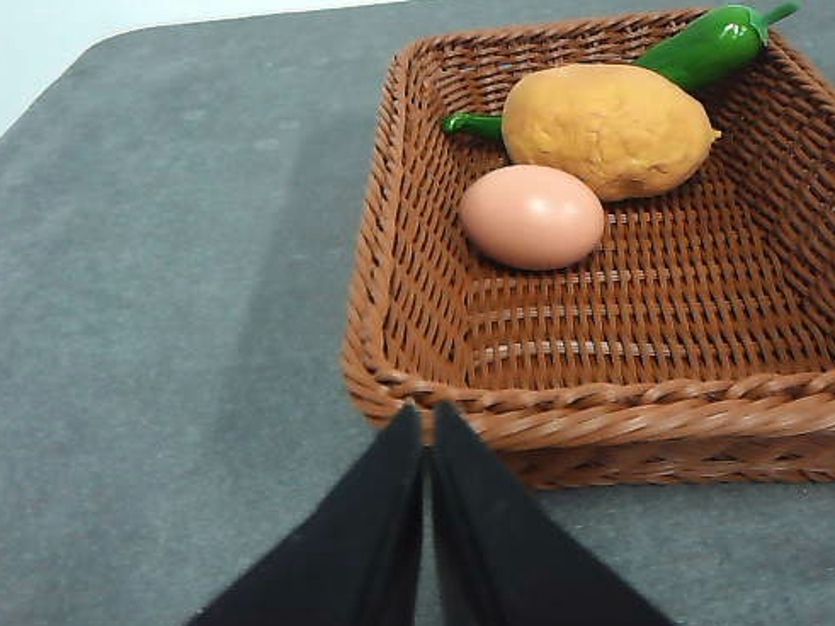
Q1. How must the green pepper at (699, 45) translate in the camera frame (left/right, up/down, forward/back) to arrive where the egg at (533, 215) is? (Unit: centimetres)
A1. 9.0 to the left, 8.5 down, 7.0 back

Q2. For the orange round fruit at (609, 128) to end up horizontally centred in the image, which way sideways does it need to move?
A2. left

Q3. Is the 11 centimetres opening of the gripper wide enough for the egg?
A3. Yep

